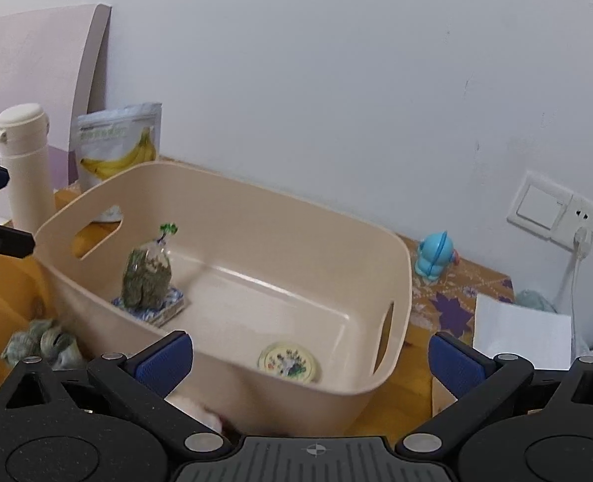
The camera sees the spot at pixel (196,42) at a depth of 548mm.
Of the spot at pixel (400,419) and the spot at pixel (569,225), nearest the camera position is the spot at pixel (400,419).
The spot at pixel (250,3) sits 489mm from the camera.
